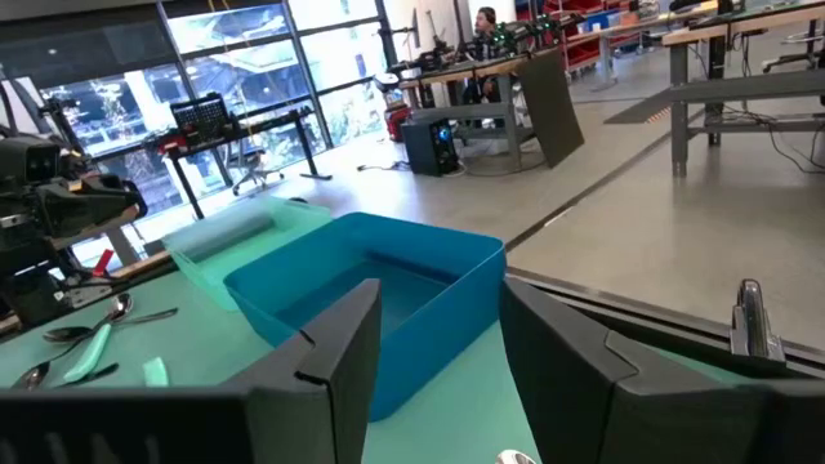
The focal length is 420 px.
Q: After going 10 centimeters forward, am I still short of the blue bin seen at (x=436, y=266)? Answer yes or no.
A: Yes.
